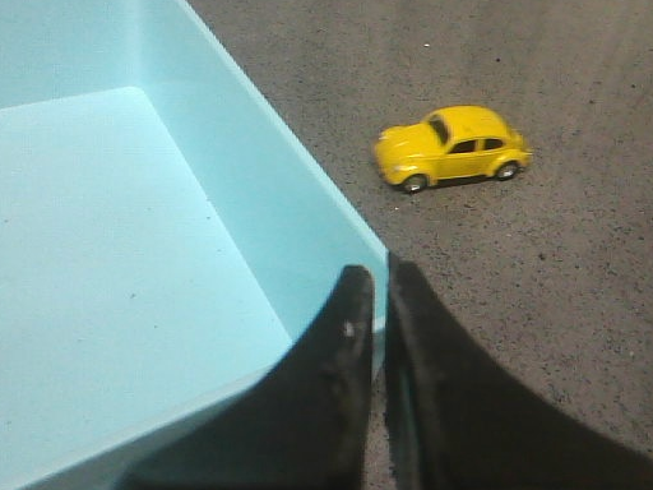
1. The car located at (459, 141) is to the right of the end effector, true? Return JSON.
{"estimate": true}
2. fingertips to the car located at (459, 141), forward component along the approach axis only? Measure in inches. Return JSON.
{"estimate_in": 10.9}
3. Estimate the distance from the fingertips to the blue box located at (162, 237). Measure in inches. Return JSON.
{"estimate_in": 9.6}
